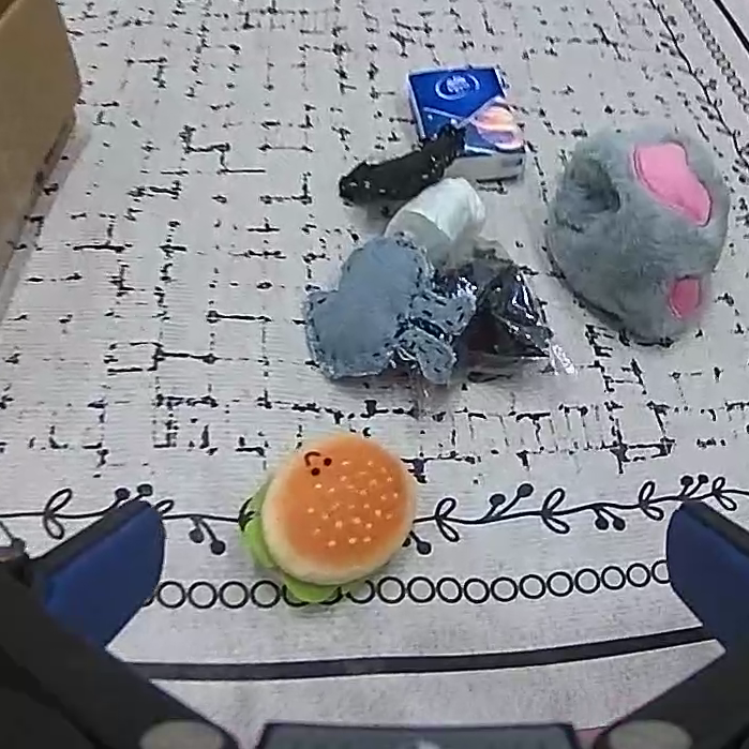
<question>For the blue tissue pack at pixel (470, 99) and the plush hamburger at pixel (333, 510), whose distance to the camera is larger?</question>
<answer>blue tissue pack</answer>
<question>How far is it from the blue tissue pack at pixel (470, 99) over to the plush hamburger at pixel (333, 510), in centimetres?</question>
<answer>25.7</answer>
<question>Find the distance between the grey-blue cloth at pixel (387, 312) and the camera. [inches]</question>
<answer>12.6</answer>
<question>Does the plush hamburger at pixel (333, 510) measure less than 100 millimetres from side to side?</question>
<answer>yep</answer>
